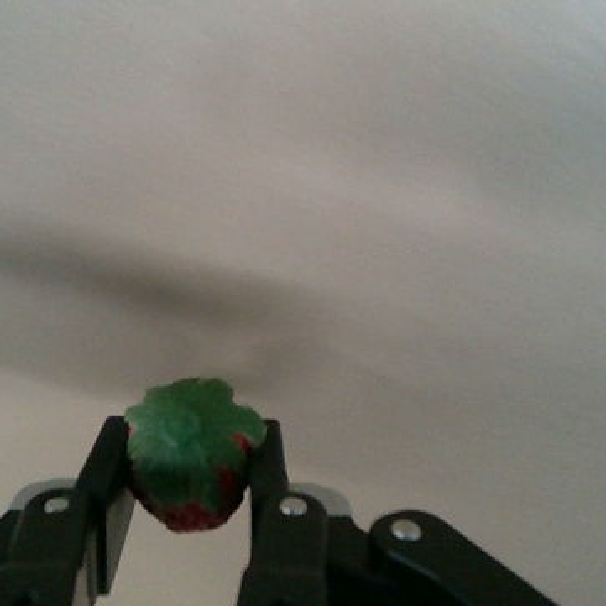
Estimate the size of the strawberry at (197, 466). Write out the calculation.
Physical span: about 3.2 cm
Opposite edges: (193, 378), (200, 529)
Apparent span = sqrt((200 - 193)^2 + (529 - 378)^2) = 151 px
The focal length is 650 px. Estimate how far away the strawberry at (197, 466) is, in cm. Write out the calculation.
Depth = focal length * physical span / apparent span = 650 * 3.2 / 151 = 13.8 cm
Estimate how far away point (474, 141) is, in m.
0.15
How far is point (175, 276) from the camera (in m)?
0.17
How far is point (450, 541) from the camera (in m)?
0.11
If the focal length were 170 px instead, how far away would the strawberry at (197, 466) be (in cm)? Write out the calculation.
Depth = focal length * physical span / apparent span = 170 * 3.2 / 151 = 3.6 cm
